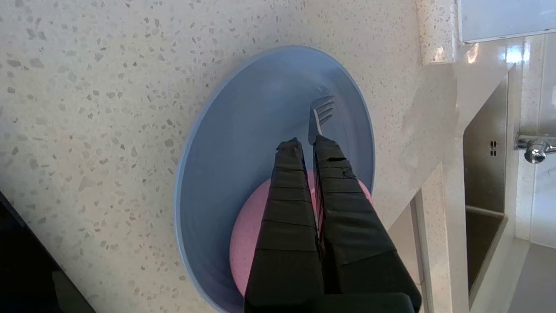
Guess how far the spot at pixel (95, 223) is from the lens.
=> 160 millimeters
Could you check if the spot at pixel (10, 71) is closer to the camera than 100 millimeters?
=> no
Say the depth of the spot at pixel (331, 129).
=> 256 millimeters
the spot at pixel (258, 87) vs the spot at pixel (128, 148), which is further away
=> the spot at pixel (258, 87)
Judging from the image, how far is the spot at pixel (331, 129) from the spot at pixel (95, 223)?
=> 178 millimeters
